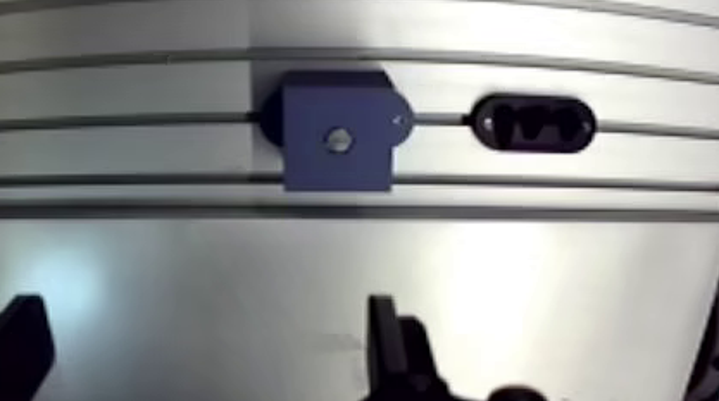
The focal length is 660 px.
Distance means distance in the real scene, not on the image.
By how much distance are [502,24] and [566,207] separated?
166 millimetres

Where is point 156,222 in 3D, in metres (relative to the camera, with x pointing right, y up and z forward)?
(-0.165, -0.018, 0.522)

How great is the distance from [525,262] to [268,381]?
0.251 meters

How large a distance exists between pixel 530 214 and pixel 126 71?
34.8 cm

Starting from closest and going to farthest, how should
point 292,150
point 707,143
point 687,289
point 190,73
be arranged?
point 292,150, point 190,73, point 707,143, point 687,289

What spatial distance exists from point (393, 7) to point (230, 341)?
0.314 m

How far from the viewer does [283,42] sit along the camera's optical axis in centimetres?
48.9

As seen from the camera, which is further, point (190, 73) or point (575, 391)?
point (575, 391)

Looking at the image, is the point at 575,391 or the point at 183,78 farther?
the point at 575,391

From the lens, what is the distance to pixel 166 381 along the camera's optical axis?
576 millimetres

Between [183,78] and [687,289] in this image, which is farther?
[687,289]

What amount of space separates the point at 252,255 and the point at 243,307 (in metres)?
0.049

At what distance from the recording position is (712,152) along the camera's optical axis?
53.7 cm

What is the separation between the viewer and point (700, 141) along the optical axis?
533 millimetres

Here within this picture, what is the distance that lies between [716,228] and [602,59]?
7.74 inches

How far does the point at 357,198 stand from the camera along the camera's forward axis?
0.538m

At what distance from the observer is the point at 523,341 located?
1.902ft

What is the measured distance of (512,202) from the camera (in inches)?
21.44

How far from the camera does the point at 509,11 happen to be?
488mm

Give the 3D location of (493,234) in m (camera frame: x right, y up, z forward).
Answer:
(0.112, -0.028, 0.543)

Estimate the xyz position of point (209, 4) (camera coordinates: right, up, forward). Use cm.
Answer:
(-11.1, 14.9, 47.4)

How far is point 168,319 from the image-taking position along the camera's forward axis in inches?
21.80

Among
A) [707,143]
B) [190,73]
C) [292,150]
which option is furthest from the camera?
[707,143]
